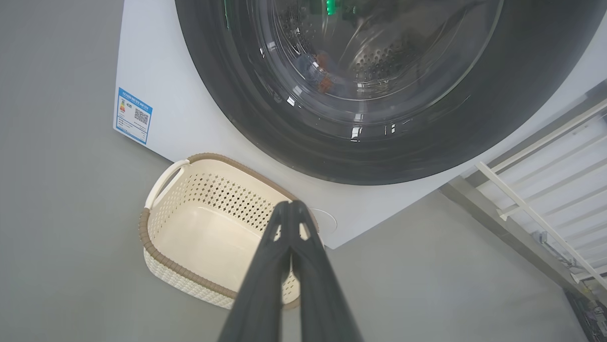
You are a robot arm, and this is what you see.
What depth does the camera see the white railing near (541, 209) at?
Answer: 1522mm
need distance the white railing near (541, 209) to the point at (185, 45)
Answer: 2117mm
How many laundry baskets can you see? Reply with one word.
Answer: One
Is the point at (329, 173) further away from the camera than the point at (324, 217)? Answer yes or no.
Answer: no
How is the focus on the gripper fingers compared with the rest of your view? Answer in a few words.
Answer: Blurrier than the background
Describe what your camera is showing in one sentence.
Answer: A white front-loading washing machine with a large dark round door stands on a grey floor, with an empty cream basket with a brown rim beside it, a white railing off to the right and dark gripper fingers at the bottom.
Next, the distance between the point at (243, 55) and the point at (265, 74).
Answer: 39mm
